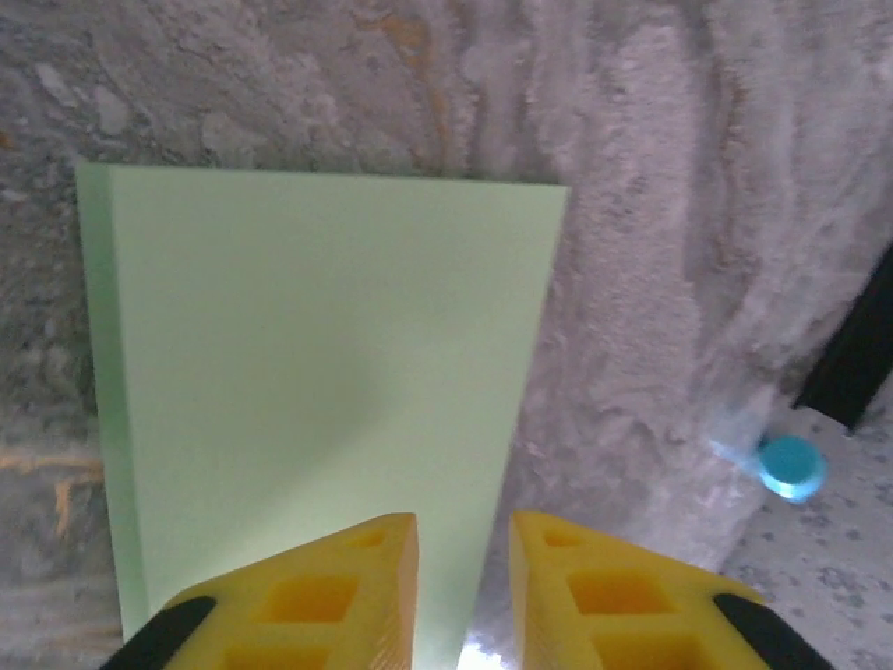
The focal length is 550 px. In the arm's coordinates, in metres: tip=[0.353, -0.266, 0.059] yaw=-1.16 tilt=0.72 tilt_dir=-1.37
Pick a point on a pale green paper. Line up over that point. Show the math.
Pale green paper: pixel (314, 338)
Spot straight below the gripper: (346, 426)
Error right in the picture ≈ -0.004 m
Error up in the picture ≈ 0.025 m
Picture right, in the arm's axes = (cos(yaw), sin(yaw)) = (cos(-1.16), sin(-1.16)) = (0.399, -0.917)
Picture up, in the arm's axes = (-sin(yaw), cos(yaw)) = (0.917, 0.399)
Move = error right × picture right + error up × picture up = -0.004 × (0.399, -0.917) + 0.025 × (0.917, 0.399) = (0.021, 0.014) m
Goal = tip + move = (0.353, -0.266) + (0.021, 0.014) = (0.374, -0.252) m
Distance to move = √(0.021² + 0.014²) = 0.025 m
Lined up before the move (within 0.02 m)? 0.025 ≥ 0.02, so no
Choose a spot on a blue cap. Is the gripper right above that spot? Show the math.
Blue cap: pixel (791, 464)
Spot straight below the gripper: (346, 426)
Error right in the picture ≈ 0.330 m
Error up in the picture ≈ -0.220 m
Picture right, in the arm's axes = (cos(yaw), sin(yaw)) = (cos(-1.16), sin(-1.16)) = (0.399, -0.917)
Picture up, in the arm's axes = (-sin(yaw), cos(yaw)) = (0.917, 0.399)
Move = error right × picture right + error up × picture up = 0.330 × (0.399, -0.917) + (-0.220) × (0.917, 0.399) = (-0.070, -0.390) m
Goal = tip + move = (0.353, -0.266) + (-0.070, -0.390) = (0.283, -0.656) m
Distance to move = √((-0.070)² + (-0.390)²) = 0.396 m
Lined up (within 0.02 m)? 0.396 ≥ 0.02, so no
